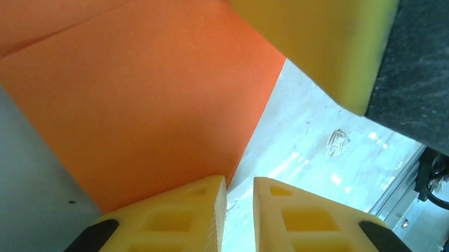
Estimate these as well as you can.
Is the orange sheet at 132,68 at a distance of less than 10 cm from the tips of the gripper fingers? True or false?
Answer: True.
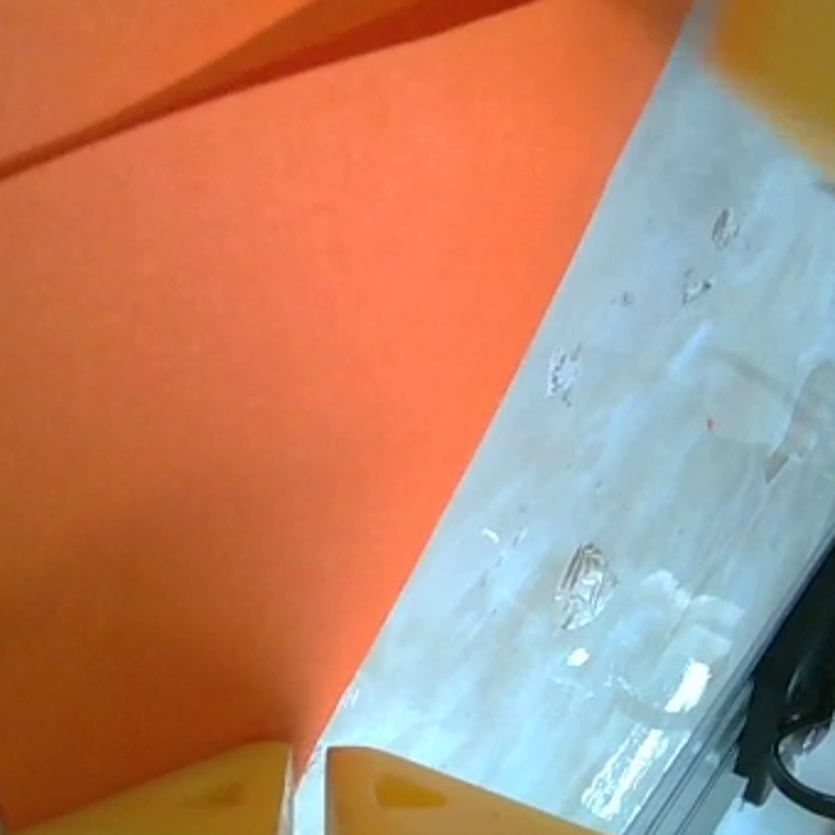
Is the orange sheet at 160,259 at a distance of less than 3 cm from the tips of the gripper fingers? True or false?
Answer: False.
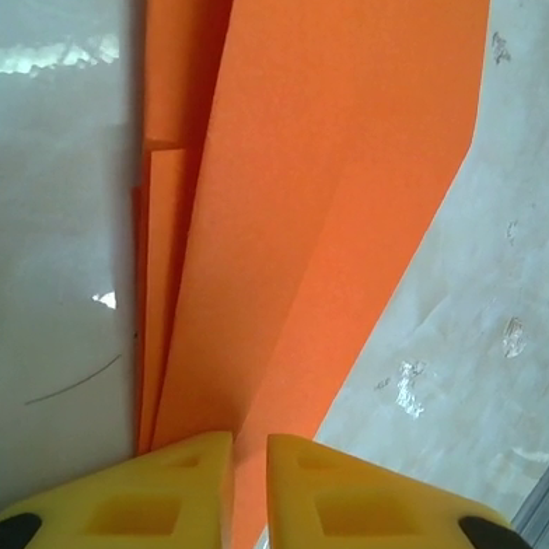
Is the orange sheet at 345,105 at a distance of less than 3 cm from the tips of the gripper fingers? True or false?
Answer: False.
